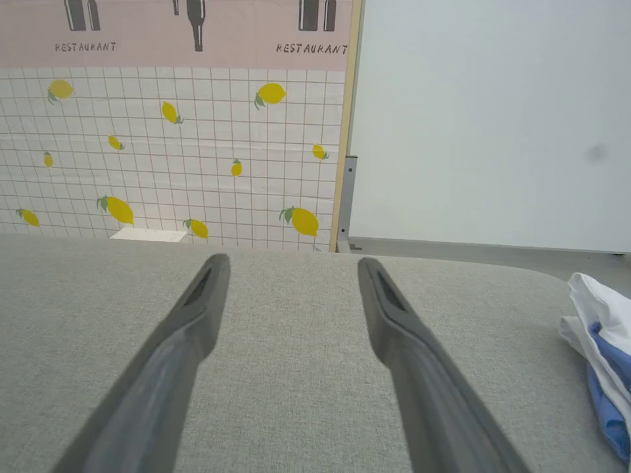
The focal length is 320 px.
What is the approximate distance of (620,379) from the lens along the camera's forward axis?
260 mm

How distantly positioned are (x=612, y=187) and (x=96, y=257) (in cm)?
141.6

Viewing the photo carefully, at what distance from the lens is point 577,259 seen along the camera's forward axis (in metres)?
1.232

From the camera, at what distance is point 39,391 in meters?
0.226

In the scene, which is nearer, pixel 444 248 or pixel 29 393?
pixel 29 393

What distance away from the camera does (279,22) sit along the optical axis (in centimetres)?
75.6

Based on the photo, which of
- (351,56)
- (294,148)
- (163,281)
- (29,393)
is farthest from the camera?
(294,148)

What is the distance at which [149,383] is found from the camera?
0.199ft

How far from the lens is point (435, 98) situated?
3.193 ft

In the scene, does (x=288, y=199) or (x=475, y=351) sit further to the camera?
(x=288, y=199)

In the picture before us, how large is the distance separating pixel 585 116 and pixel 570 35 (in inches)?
9.21

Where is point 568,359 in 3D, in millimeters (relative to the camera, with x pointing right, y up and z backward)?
(237, -116, -322)

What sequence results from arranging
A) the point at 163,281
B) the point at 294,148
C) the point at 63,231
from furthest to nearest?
the point at 63,231 > the point at 294,148 > the point at 163,281

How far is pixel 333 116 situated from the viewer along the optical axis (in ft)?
2.775

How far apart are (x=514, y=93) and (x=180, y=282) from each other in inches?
41.15

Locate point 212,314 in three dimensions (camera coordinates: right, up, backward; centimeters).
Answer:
(-2.8, -2.1, -8.5)

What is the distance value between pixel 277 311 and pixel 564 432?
0.248m

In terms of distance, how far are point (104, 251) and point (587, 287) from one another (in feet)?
1.826

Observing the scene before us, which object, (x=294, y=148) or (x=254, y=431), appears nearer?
(x=254, y=431)

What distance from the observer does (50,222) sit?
98.7 cm

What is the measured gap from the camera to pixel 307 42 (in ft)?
2.541

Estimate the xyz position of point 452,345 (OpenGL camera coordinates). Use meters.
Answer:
(0.127, -0.102, -0.317)

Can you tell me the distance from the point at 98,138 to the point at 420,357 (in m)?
1.070
